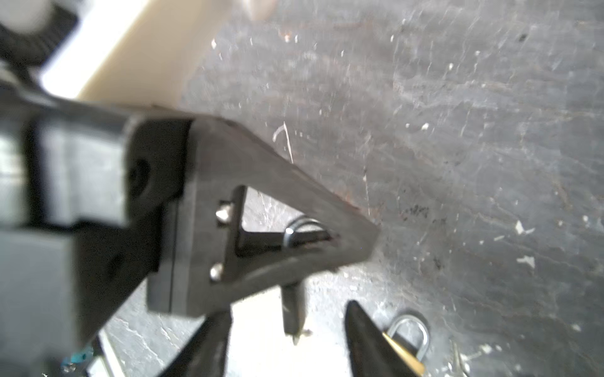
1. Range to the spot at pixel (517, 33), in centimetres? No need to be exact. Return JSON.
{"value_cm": 21}
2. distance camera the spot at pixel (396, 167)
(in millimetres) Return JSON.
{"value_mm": 215}
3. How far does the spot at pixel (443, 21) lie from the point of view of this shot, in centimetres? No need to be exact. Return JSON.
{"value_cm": 24}
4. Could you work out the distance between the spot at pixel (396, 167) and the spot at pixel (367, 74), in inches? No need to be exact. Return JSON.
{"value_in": 4}
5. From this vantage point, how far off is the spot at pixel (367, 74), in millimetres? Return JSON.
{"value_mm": 250}
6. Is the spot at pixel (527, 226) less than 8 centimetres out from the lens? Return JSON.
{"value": false}
